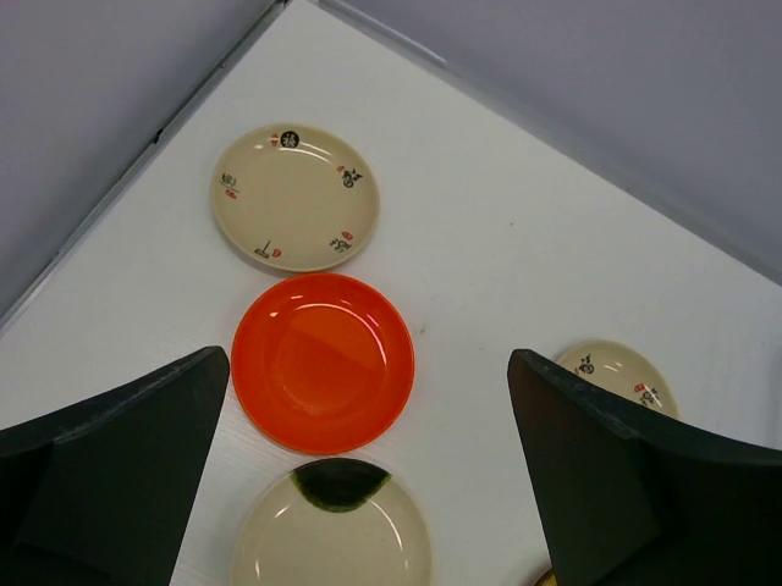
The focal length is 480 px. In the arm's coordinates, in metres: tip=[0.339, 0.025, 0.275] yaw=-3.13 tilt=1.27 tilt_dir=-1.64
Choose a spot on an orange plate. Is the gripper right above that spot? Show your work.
Orange plate: pixel (321, 354)
Where the gripper would land: (291, 435)
Error right in the image ≈ 0.022 m
Error up in the image ≈ 0.069 m
Image right, in the arm's axes = (cos(yaw), sin(yaw)) = (cos(-3.13), sin(-3.13)) = (-1.000, -0.012)
Image up, in the arm's axes = (-sin(yaw), cos(yaw)) = (0.012, -1.000)
Move = error right × image right + error up × image up = 0.022 × (-1.000, -0.012) + 0.069 × (0.012, -1.000) = (-0.021, -0.069) m
Target = tip + move = (0.339, 0.025) + (-0.021, -0.069) = (0.318, -0.044) m
Distance to move = √((-0.021)² + (-0.069)²) = 0.072 m
Lined up (within 0.02 m)? 0.072 ≥ 0.02, so no
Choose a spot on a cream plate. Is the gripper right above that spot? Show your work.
Cream plate: pixel (609, 365)
Where the gripper would land: (291, 435)
Error right in the image ≈ 0.307 m
Error up in the image ≈ 0.078 m
Image right, in the arm's axes = (cos(yaw), sin(yaw)) = (cos(-3.13), sin(-3.13)) = (-1.000, -0.012)
Image up, in the arm's axes = (-sin(yaw), cos(yaw)) = (0.012, -1.000)
Move = error right × image right + error up × image up = 0.307 × (-1.000, -0.012) + 0.078 × (0.012, -1.000) = (-0.306, -0.082) m
Target = tip + move = (0.339, 0.025) + (-0.306, -0.082) = (0.033, -0.057) m
Distance to move = √((-0.306)² + (-0.082)²) = 0.317 m
Lined up (within 0.02 m)? 0.317 ≥ 0.02, so no
